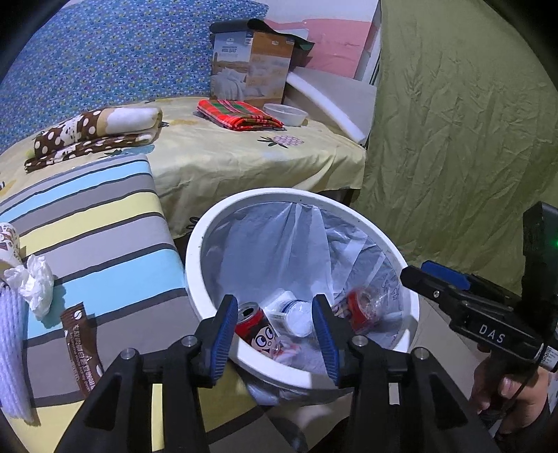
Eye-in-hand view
> Is the gap between the camera and the surface at (320, 162) smaller than 2000 millimetres? Reply YES or NO.
YES
> Is the gap between the camera and the white bin at (195, 265) smaller than 100 millimetres? Reply YES or NO.
NO
> Is the gap between the camera and the red can at (252, 326) smaller than 600 millimetres? Reply YES or NO.
YES
